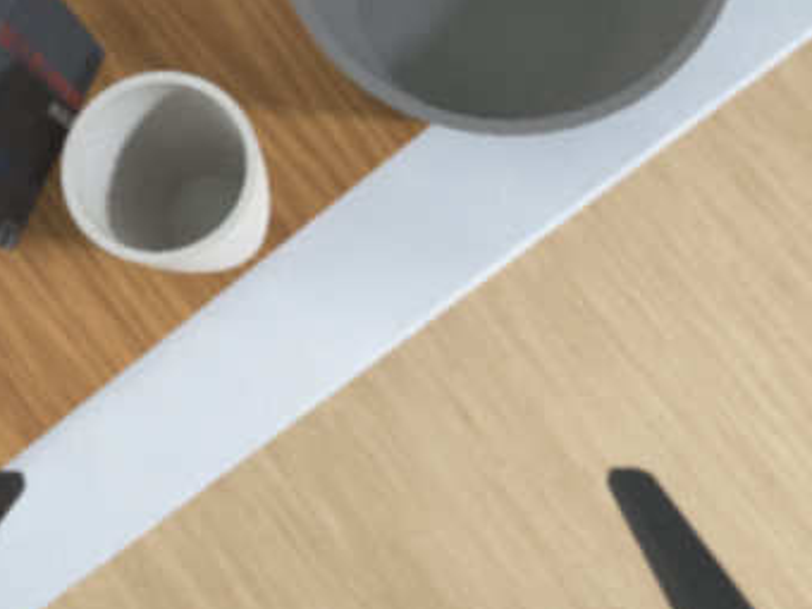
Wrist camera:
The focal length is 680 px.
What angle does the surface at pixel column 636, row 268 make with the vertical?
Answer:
90°
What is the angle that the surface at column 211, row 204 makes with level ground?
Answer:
0°
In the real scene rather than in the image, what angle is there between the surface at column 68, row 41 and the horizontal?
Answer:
90°
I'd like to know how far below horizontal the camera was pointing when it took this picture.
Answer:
83°
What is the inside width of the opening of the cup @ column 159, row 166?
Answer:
1.8 inches
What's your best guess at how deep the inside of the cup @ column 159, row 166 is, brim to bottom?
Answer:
2.3 inches
